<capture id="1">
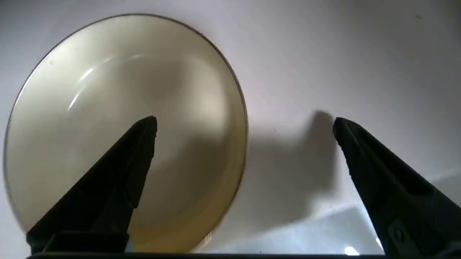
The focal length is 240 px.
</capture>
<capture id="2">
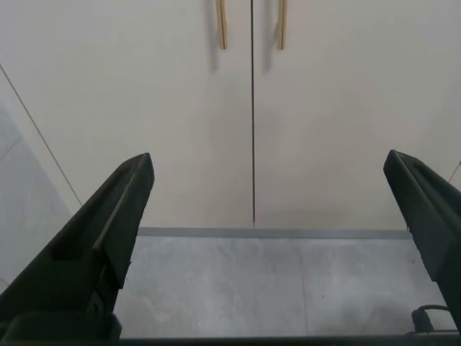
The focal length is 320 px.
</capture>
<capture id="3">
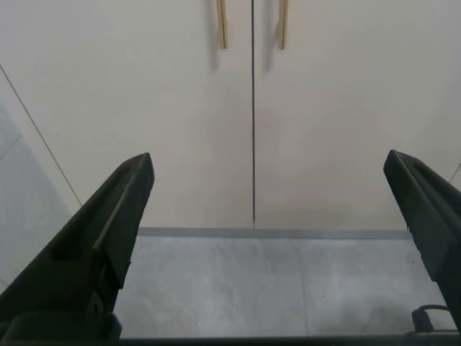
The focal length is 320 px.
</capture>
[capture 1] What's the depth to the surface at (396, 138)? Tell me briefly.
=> Depth: 0.143 metres.
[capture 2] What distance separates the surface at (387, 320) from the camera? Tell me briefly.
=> I'd say 0.696 metres.
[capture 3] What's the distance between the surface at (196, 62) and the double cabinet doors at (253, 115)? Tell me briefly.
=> 0.128 metres
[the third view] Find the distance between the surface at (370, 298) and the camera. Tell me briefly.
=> About 0.737 metres.
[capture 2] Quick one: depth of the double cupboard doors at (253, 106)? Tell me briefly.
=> The camera is 0.535 metres from the double cupboard doors at (253, 106).
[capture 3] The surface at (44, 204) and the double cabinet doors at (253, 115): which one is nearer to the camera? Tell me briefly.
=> The double cabinet doors at (253, 115) sits closer.
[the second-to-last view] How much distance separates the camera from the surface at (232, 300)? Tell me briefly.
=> Close to 0.763 metres.
